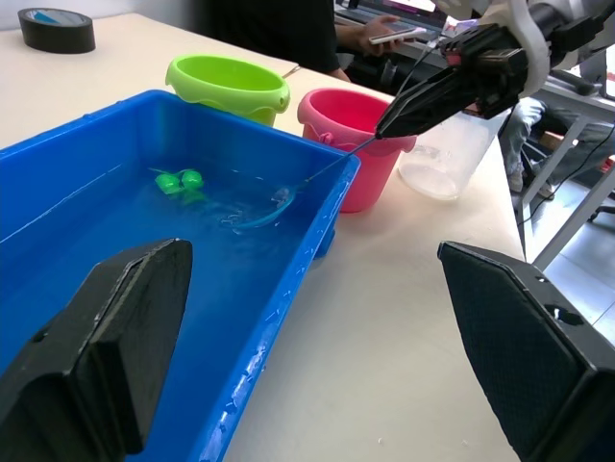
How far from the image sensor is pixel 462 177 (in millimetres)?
446

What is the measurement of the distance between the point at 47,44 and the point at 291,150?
0.496 m

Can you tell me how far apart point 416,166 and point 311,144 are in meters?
0.188

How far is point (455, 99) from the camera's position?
26.2 centimetres

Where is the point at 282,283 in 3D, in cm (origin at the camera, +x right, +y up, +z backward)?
(-1.2, -2.7, -19.2)

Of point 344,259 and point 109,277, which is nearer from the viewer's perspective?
point 109,277

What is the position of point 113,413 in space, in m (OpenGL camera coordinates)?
(-0.032, -0.030, -0.062)

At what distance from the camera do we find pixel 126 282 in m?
0.067

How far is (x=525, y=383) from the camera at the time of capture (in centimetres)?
6.6

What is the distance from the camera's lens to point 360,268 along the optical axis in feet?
1.049

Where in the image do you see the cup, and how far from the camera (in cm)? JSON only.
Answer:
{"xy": [451, 159], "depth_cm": 43.4}

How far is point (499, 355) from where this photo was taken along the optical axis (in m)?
0.073

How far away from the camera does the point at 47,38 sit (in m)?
0.559

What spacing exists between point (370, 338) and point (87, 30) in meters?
0.648

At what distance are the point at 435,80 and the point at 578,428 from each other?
0.256m

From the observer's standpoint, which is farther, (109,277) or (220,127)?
(220,127)

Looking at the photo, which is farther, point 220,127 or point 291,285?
point 220,127

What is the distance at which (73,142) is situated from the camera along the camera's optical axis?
26.3cm
